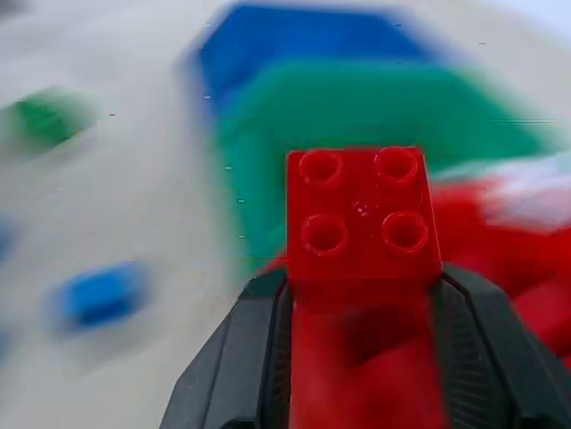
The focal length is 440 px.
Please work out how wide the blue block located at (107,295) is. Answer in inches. Just about 1.0 in.
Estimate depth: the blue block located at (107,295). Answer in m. I'd say 0.198 m.
